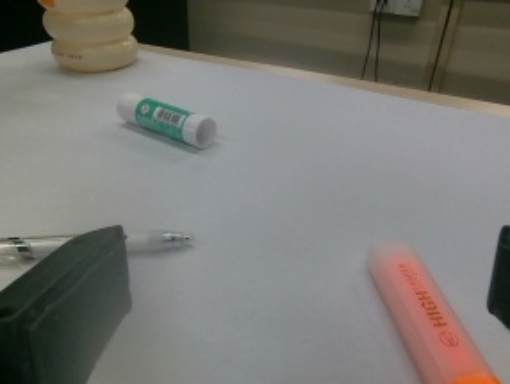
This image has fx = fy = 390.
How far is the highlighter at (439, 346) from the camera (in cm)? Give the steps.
Actual size ≈ 2.4 cm
Edge pixels: (414, 364), (464, 330)
Size in the image = √((464 − 414)² + (364 − 330)²) = 60 px
Depth = focal length × actual size ÷ size in the image = 390 × 2.4 ÷ 60 = 15.6 cm
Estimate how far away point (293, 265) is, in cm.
20.4
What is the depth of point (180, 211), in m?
0.242
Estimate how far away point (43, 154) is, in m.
0.300
